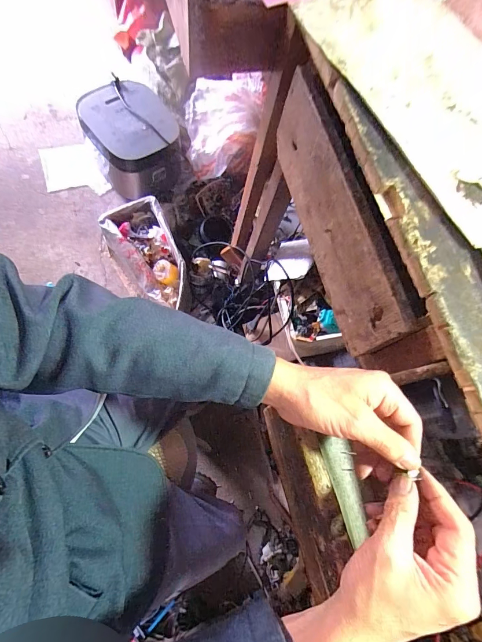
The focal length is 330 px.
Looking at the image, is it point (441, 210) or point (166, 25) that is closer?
point (441, 210)

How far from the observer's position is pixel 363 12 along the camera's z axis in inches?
16.76

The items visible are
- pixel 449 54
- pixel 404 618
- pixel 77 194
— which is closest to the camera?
pixel 404 618

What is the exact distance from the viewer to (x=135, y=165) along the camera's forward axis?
1.045m

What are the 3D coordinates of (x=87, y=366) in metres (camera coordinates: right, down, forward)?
(-0.136, 0.042, 0.284)

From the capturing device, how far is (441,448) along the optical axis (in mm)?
433

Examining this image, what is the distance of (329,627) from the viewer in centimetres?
23.0

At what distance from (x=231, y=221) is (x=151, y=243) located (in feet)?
1.057

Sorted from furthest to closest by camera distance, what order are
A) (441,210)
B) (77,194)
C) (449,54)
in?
(77,194) → (449,54) → (441,210)

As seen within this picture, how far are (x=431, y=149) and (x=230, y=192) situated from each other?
0.897 m

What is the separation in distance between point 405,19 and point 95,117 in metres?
0.875

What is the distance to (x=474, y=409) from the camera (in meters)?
0.282

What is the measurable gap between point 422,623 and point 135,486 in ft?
1.206

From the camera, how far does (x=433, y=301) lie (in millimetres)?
306

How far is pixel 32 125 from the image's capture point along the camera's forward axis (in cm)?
120.2

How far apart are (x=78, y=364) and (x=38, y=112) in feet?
4.367

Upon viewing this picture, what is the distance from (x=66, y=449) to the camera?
38.8 centimetres

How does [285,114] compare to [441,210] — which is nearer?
[441,210]

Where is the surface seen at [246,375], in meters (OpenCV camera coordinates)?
(0.005, 0.050, 0.283)

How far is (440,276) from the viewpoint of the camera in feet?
1.016

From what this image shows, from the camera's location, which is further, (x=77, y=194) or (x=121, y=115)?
(x=77, y=194)

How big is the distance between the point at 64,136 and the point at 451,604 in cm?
150.6

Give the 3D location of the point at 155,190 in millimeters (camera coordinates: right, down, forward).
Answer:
(-297, -445, 1179)
